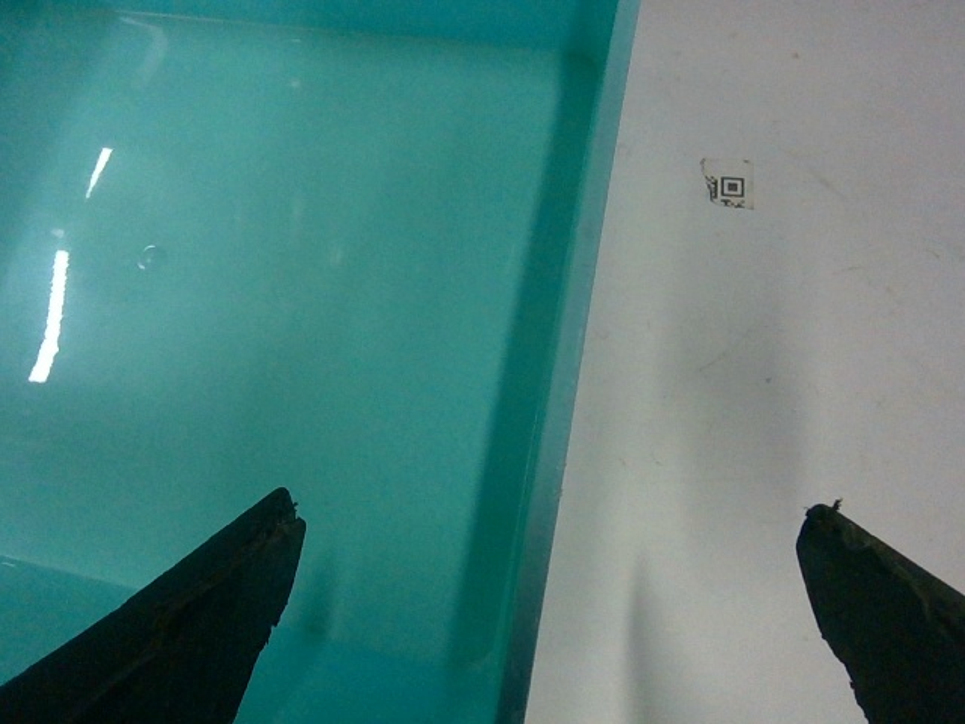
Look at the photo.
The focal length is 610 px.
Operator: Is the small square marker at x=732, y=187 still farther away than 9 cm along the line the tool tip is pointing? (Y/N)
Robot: Y
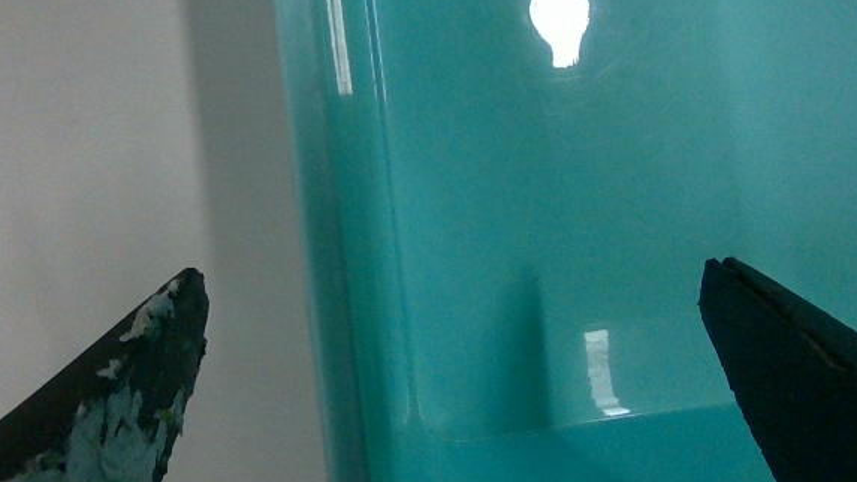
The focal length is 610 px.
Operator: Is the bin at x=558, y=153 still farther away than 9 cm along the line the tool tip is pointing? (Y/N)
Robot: N
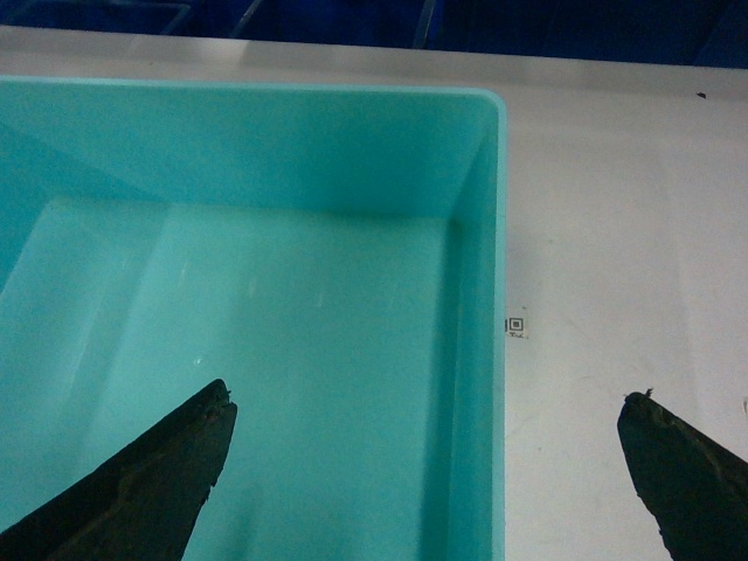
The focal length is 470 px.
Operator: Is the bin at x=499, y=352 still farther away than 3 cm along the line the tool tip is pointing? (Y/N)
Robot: Y
